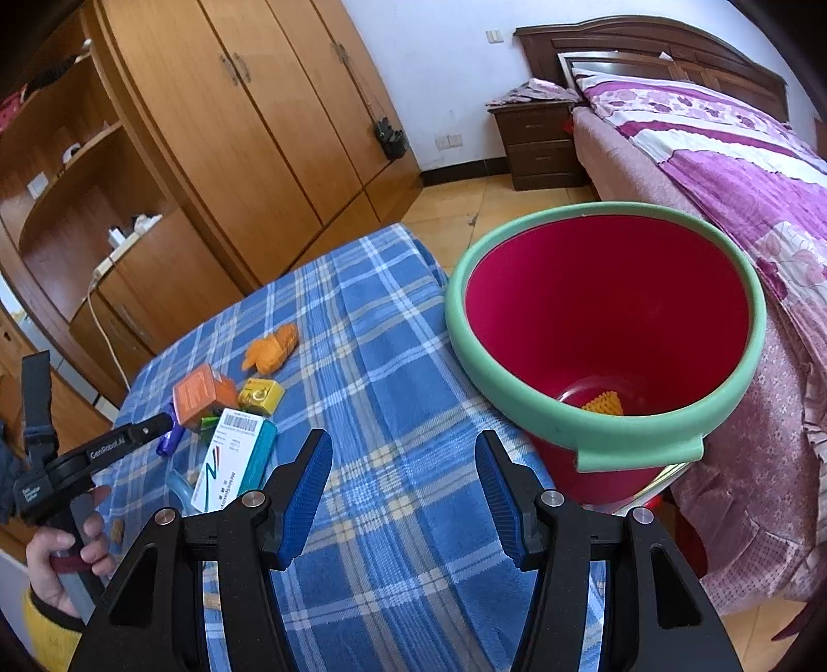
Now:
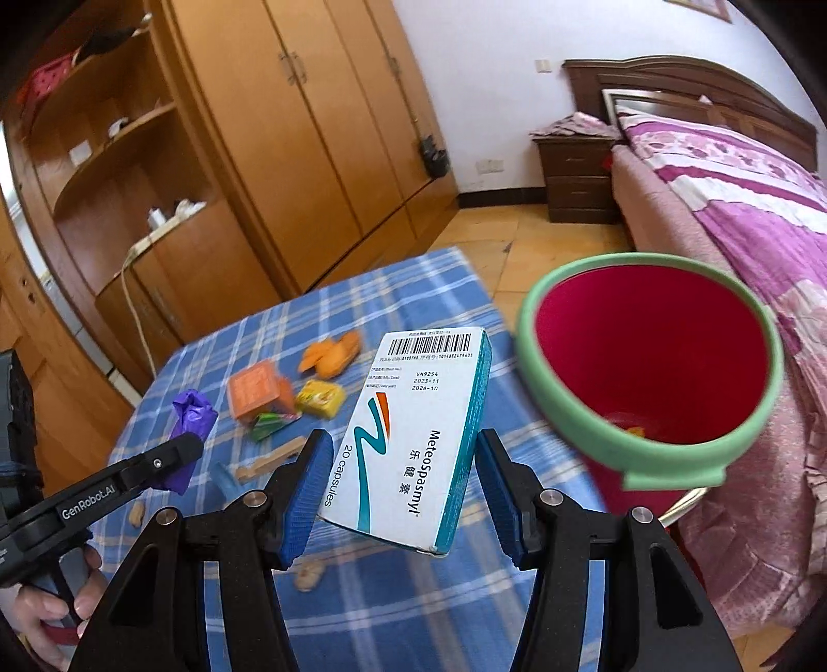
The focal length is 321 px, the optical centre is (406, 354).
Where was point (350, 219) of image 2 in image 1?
[308, 212]
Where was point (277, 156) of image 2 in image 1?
[227, 158]
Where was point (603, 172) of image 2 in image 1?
[565, 136]
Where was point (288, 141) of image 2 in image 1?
[236, 142]
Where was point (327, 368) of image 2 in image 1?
[265, 364]
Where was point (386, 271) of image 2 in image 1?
[329, 257]
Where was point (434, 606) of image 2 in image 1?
[370, 606]
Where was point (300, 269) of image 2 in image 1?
[261, 267]
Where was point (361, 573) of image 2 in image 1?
[298, 572]
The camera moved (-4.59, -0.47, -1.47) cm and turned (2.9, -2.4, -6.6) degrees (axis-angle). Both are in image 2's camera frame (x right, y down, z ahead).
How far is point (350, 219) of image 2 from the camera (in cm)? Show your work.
Match in image 1: (308, 212)
Lens distortion: too large to triangulate
Estimated depth ≈ 114.1 cm
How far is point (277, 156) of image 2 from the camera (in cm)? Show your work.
Match in image 1: (227, 158)
Lens distortion: too large to triangulate
Estimated depth ≈ 79.9 cm
